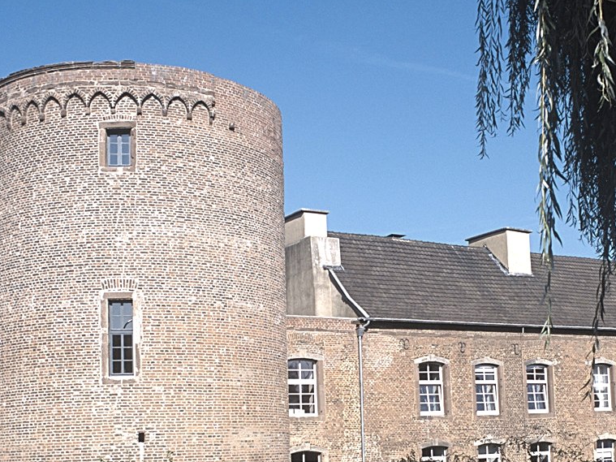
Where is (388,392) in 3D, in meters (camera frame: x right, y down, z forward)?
(1.90, 3.82, 25.96)

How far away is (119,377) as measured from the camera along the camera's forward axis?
65.3ft

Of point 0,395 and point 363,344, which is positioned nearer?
point 0,395

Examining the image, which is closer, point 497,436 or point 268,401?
point 268,401

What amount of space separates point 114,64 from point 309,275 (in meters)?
9.07

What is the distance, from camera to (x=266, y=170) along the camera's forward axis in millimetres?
21931

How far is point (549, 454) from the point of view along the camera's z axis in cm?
2828

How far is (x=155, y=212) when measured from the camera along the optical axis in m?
20.2

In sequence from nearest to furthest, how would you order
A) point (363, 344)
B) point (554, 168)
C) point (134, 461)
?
point (554, 168) < point (134, 461) < point (363, 344)

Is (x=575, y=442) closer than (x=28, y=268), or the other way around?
(x=28, y=268)

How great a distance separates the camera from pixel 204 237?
20551 millimetres

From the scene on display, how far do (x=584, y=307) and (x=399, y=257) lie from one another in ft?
18.7

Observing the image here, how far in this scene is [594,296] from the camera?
106 feet

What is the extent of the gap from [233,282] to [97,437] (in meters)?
3.70

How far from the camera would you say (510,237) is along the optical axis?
1254 inches

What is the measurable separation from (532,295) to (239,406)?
12.4 meters

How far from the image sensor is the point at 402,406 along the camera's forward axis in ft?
85.7

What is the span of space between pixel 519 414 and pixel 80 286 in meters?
12.7

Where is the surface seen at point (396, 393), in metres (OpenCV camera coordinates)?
(2.10, 3.85, 26.07)

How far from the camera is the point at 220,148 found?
20906mm

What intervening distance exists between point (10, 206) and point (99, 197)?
1900mm

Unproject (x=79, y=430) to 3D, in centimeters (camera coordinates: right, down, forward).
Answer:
(-400, 351, 1968)

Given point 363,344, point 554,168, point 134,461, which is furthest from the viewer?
point 363,344
